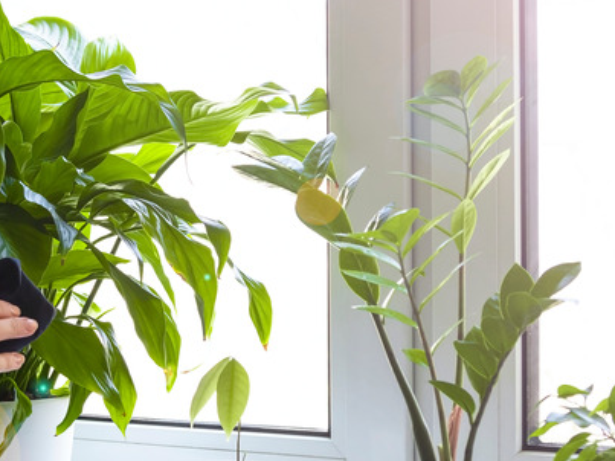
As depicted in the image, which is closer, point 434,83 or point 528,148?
point 434,83

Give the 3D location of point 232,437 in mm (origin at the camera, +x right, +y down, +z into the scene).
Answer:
(-100, 277, 1292)

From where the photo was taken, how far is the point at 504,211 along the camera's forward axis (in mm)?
1153

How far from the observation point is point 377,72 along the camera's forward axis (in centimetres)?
122

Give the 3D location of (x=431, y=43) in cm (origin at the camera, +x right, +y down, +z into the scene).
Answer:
(15, -22, 119)

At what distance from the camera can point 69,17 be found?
60.1 inches

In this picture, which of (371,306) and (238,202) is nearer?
(371,306)

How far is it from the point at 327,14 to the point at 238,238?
33 cm

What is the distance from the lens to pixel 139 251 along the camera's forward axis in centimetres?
109

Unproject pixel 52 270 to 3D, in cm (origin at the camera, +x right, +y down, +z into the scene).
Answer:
(-28, 4, 103)

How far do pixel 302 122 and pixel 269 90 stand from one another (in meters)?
0.25

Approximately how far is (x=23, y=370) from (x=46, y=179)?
25 cm

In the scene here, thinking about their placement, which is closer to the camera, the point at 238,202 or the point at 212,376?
the point at 212,376

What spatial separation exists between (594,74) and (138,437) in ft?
2.51

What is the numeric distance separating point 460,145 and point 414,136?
7 cm

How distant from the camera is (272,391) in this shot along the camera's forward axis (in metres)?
1.34

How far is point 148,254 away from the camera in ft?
3.53

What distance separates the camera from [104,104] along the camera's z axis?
40.3 inches

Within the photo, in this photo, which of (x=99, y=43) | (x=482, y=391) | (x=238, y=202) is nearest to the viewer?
(x=482, y=391)

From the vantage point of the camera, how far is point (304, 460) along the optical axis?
4.07ft

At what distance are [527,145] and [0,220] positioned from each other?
63 cm

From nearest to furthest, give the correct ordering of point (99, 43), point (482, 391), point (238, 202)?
point (482, 391)
point (99, 43)
point (238, 202)

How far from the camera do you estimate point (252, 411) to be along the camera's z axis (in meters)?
1.35
